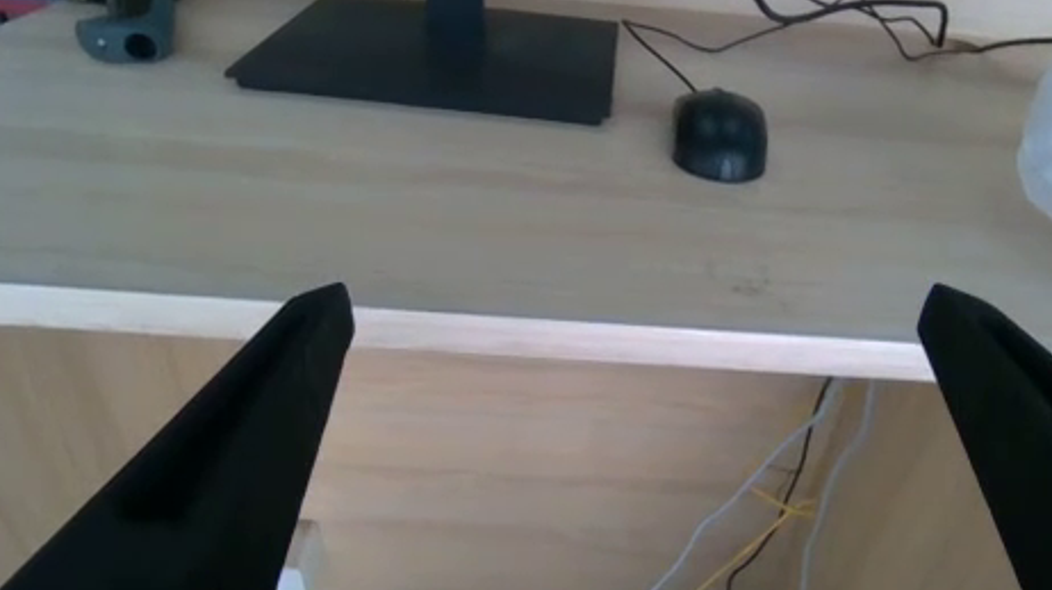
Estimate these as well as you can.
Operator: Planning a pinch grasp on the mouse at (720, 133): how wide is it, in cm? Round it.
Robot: 5 cm
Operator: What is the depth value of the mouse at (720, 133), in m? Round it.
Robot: 0.39 m
